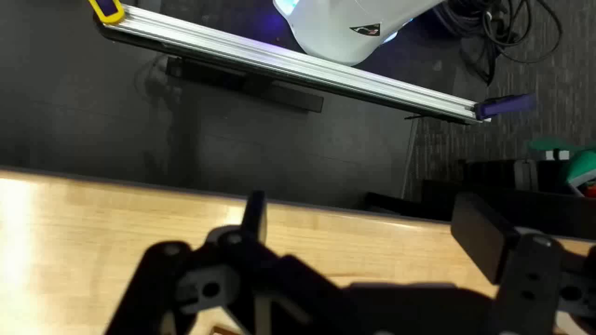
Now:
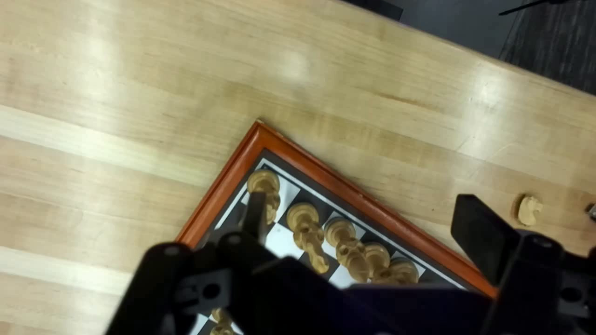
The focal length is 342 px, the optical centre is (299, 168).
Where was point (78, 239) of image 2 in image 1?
out of view
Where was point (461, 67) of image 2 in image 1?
[385, 235]
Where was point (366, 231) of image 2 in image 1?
out of view
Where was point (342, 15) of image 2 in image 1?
[278, 217]
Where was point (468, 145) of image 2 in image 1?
hidden
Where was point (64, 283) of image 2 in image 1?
out of view
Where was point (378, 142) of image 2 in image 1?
hidden
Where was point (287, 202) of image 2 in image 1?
out of view
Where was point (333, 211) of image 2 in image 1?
out of view
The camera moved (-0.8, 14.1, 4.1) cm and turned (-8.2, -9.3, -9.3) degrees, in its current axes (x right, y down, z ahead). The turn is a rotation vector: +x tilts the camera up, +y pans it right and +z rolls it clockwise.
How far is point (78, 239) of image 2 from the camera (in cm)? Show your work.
Match in image 1: out of view, so can't triangulate
Estimated depth ~ 32.6 cm
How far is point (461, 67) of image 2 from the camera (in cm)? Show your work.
Match in image 1: (385, 235)
Lens distortion: small
Without the rotation = (385, 235) rotated by (8.2, 9.3, 9.3) degrees = (436, 205)
Parallax in y = 205 - 67 = 138 px
Pixels from centre = 205 - 168 = 37 px
Depth = (focal length * move down - pixels from centre * move ahead) / parallax = (342 * 14.1 - 37 * 4.1) / 138 = (4822.2 - 151.7) / 138 = 4670.5 / 138 = 33.8 cm
